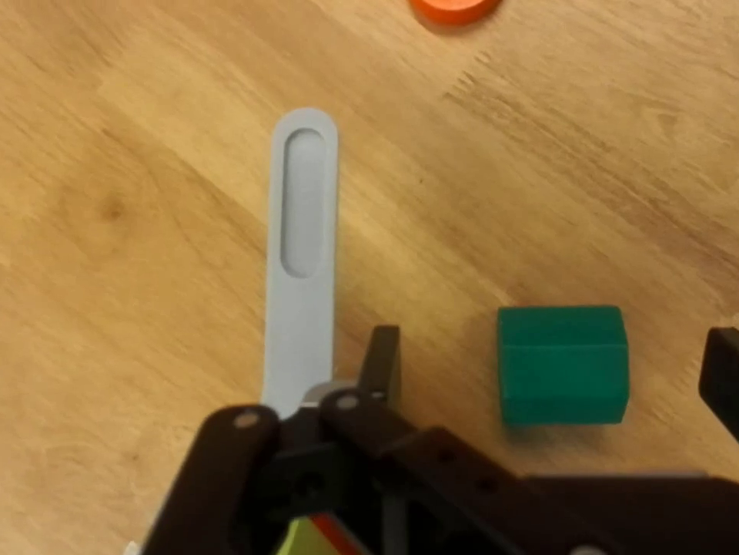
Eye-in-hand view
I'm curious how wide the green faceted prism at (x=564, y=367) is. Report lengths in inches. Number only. 1.5
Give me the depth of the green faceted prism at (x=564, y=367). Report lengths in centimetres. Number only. 16.7
